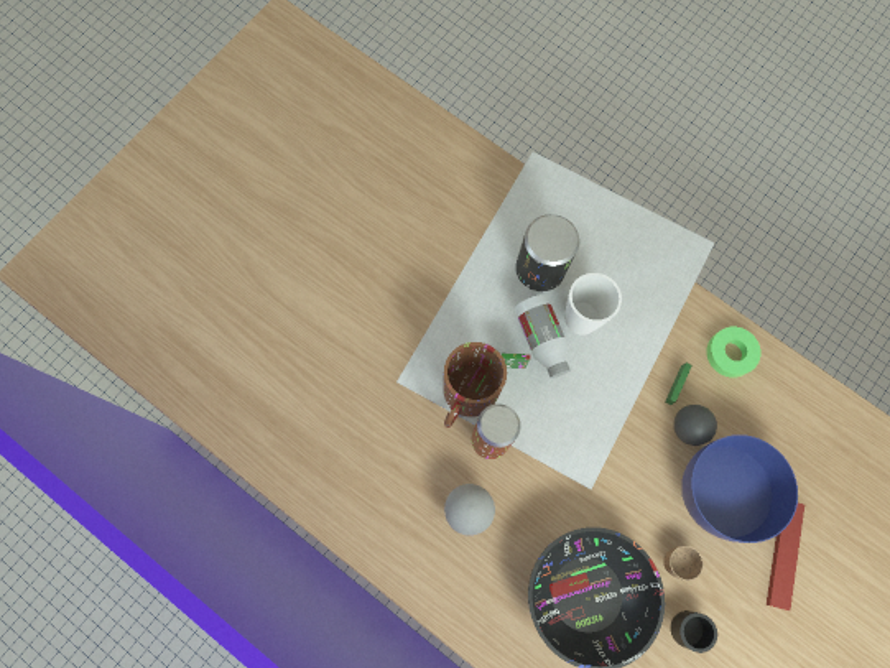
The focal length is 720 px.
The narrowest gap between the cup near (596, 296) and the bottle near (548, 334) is 1.4 cm.
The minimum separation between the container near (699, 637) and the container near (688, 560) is 3.9 cm.
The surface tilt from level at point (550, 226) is 1 degree.
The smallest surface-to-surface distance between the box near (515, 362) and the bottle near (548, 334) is 1.0 cm.
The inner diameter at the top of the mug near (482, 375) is 7.1 cm.
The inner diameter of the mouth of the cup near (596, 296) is 6.3 cm.
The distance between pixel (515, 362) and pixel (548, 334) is 5.9 cm.
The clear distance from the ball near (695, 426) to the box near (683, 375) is 1.1 cm.
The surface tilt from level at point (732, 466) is 0 degrees.
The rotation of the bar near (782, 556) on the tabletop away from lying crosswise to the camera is 75 degrees.
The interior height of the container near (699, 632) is 3.8 cm.
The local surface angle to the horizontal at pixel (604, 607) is 0 degrees.
